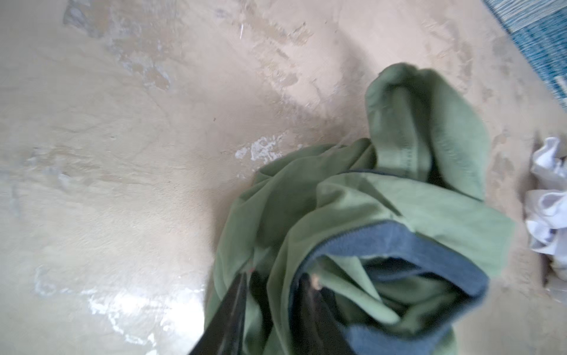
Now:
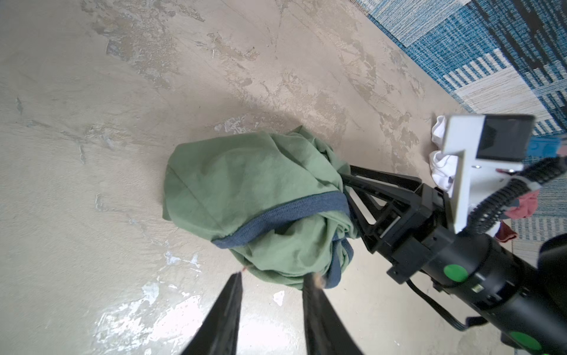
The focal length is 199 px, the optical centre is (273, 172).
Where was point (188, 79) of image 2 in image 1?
[199, 73]
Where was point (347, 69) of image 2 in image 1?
[433, 63]
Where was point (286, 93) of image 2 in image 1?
[346, 99]
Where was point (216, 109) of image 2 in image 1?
[239, 124]
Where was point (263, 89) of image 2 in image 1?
[313, 92]
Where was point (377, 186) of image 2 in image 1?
moved
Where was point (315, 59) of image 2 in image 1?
[391, 46]
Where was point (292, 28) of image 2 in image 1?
out of view
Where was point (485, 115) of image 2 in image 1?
moved
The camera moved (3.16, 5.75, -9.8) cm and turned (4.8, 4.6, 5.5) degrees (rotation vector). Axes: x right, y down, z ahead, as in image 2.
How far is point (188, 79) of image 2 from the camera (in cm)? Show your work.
Match in image 1: (199, 73)
Lens distortion: small, but non-square pixels can throw off triangulation
Depth ≈ 25.6 cm
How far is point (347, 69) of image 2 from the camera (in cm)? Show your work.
Match in image 1: (433, 63)
Lens distortion: small, but non-square pixels can throw off triangulation
Depth ≈ 38.0 cm
